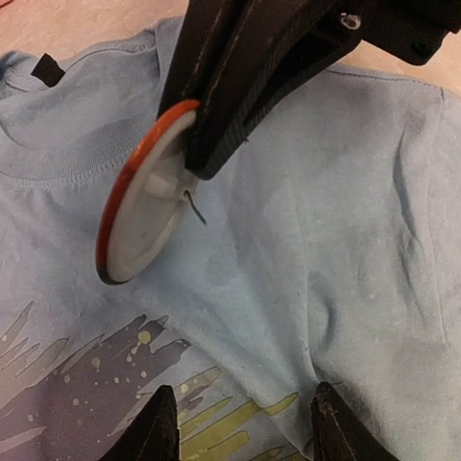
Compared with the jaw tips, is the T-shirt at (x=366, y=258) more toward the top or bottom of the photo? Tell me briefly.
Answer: The T-shirt at (x=366, y=258) is closer to the top edge than the jaw tips.
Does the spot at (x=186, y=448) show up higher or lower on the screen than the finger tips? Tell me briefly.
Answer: In the photo, the spot at (x=186, y=448) appears lower than the finger tips.
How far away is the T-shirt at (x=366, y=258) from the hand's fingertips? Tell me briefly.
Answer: 2.5 inches, roughly.
